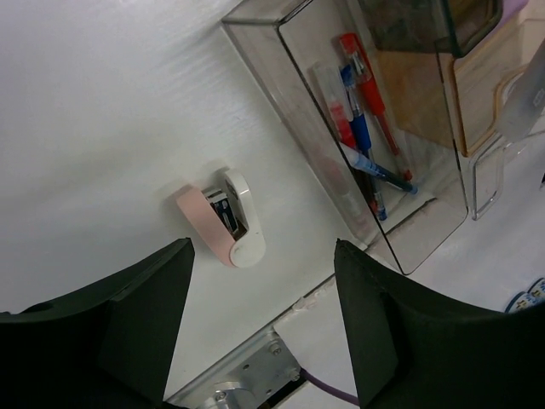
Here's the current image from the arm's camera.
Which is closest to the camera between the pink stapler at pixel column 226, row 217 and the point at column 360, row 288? point at column 360, row 288
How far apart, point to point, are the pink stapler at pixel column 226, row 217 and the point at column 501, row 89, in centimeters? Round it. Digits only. 23
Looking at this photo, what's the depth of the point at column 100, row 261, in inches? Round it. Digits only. 8
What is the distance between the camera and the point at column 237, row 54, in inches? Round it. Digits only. 7
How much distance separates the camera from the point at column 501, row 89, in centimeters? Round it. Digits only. 25
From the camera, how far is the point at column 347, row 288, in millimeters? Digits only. 123
